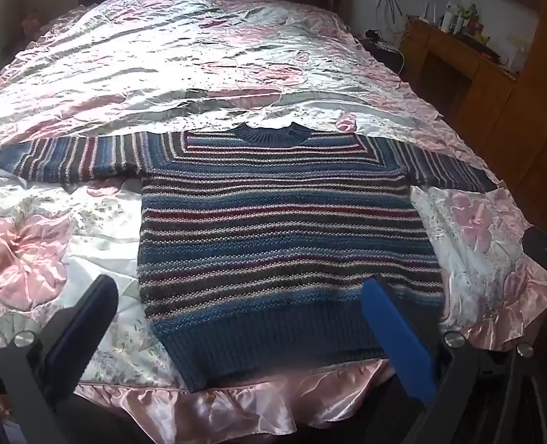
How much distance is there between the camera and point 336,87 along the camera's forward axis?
923 millimetres

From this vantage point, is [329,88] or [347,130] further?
[329,88]

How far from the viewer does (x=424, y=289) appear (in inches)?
17.76

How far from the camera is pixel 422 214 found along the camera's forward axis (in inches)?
22.40

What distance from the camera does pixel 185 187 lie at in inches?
20.17

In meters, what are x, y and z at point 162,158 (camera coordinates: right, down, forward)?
(-0.220, -0.125, 0.552)

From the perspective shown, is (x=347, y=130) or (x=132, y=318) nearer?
(x=132, y=318)

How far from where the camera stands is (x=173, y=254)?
41.1cm

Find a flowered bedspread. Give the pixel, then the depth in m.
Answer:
[12,247], 0.339 m

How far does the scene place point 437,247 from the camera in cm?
51.3

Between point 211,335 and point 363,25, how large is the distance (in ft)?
8.235

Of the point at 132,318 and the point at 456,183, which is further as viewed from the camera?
the point at 456,183

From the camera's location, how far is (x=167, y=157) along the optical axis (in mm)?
562

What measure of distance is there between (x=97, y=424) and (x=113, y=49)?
1203mm

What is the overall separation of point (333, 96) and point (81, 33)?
1136mm

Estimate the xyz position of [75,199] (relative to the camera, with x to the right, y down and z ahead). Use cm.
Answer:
(-34.3, -3.3, 43.6)

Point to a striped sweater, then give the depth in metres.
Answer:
(277, 237), 0.468 metres

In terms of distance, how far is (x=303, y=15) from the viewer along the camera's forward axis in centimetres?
142.3

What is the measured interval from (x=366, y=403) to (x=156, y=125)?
0.720 m
